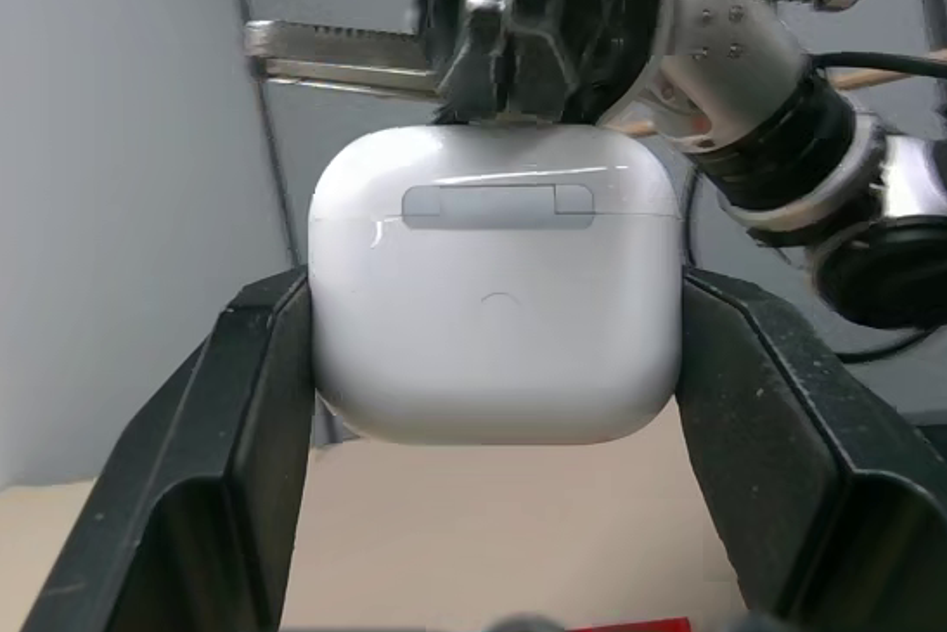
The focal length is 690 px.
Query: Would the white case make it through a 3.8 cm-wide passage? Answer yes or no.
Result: No
